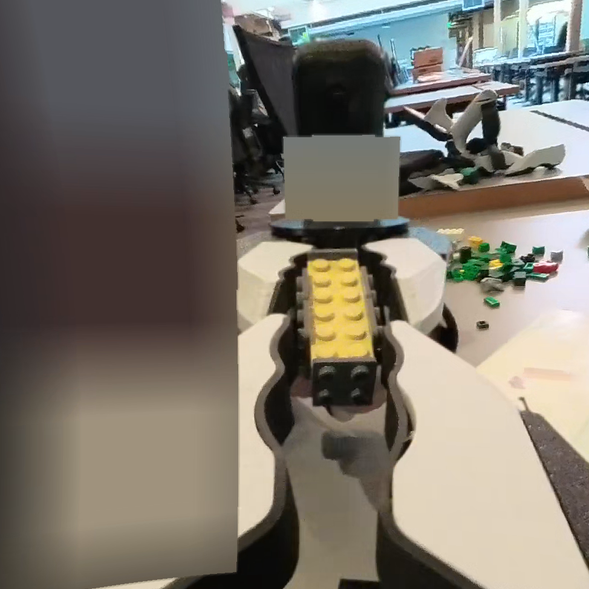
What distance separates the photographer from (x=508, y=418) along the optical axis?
8.6 centimetres

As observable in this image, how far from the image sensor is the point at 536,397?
11.22 inches

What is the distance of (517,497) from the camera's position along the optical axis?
0.069 m

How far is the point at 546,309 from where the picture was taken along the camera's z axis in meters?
0.390

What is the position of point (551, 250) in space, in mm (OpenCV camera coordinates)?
(279, -43, 511)

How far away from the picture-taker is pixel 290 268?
0.608 feet

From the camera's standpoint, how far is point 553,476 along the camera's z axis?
0.073m

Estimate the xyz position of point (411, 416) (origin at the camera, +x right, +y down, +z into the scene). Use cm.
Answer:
(2.3, 2.4, 8.8)

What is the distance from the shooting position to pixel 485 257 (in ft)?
1.671

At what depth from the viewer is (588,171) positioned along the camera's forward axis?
68.3cm

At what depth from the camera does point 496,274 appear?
0.459m
